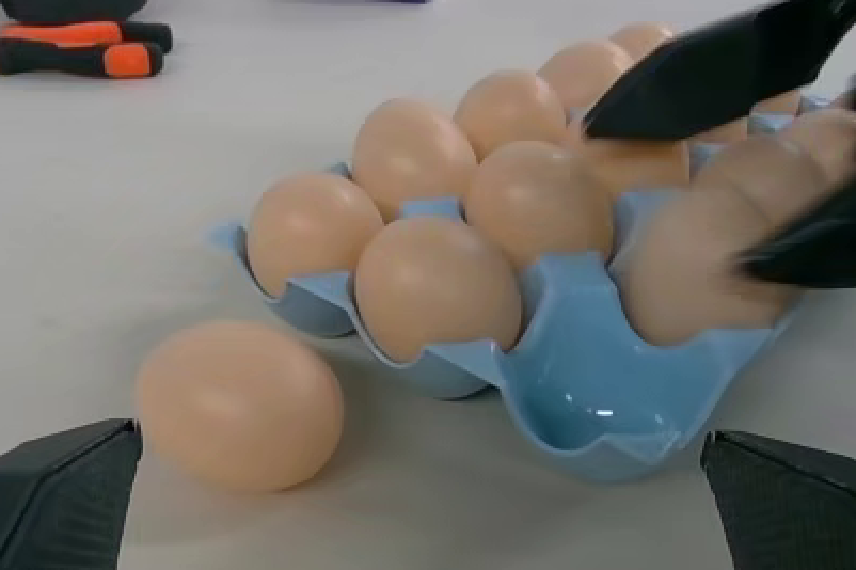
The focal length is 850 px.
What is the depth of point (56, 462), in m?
0.08
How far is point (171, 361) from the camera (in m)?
0.20
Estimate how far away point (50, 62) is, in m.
0.46
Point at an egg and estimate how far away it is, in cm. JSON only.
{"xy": [434, 285], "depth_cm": 20.4}
